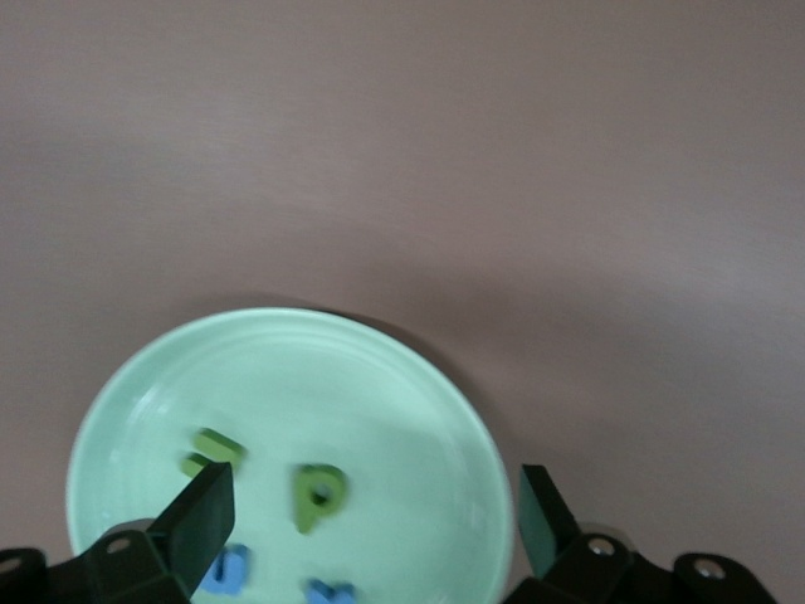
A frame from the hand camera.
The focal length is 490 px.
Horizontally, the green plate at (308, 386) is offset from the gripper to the left.
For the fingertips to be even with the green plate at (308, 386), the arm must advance 6.9 cm.
